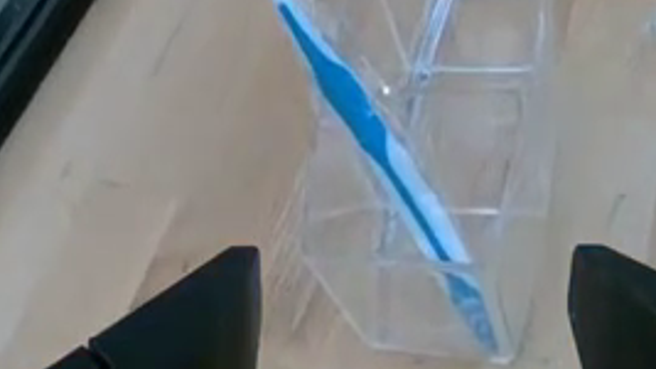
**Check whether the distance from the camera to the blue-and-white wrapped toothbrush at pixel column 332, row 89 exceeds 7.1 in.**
yes

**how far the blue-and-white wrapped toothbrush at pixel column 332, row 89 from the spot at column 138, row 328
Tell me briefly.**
Roughly 6.5 in in a straight line.

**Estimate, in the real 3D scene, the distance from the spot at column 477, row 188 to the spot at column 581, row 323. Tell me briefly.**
Approximately 8.0 in.

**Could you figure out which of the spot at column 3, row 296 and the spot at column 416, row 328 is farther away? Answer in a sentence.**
I think the spot at column 3, row 296.

